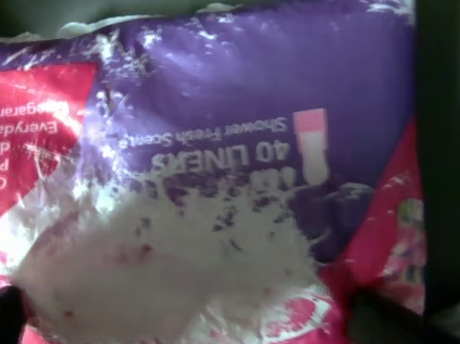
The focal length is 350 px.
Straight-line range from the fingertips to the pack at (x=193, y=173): 3.8 centimeters.
